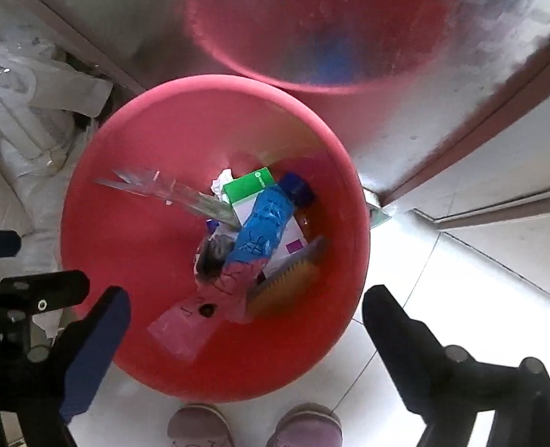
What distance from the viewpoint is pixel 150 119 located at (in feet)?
0.568

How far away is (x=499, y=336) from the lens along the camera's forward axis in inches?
13.16

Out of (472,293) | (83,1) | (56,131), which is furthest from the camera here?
(472,293)

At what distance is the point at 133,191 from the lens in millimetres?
213

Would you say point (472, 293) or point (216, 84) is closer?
point (216, 84)

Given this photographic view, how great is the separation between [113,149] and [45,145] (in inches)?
6.59

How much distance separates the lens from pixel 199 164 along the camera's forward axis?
0.247m

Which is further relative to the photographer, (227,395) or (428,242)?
(428,242)

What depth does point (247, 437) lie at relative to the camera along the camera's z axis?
0.374m

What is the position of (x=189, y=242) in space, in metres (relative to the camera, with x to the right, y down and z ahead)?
(-0.080, 0.018, 0.281)

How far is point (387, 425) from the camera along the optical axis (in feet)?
1.155

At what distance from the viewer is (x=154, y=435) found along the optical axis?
0.393 meters

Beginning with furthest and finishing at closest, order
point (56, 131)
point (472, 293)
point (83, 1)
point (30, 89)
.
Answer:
point (472, 293)
point (56, 131)
point (30, 89)
point (83, 1)

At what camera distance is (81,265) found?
18.7 cm

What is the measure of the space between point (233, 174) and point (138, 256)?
0.111m

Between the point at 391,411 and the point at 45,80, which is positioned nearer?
the point at 45,80

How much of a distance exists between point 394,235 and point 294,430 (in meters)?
0.276

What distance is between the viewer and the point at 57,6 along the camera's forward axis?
0.140 m

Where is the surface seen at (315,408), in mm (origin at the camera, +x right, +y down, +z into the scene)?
(59, 250, 364)

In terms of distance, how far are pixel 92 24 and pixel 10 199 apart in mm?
225

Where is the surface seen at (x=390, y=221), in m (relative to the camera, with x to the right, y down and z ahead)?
(0.141, -0.001, 0.360)

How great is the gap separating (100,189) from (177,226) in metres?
0.091

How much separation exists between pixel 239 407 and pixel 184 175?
1.070 ft
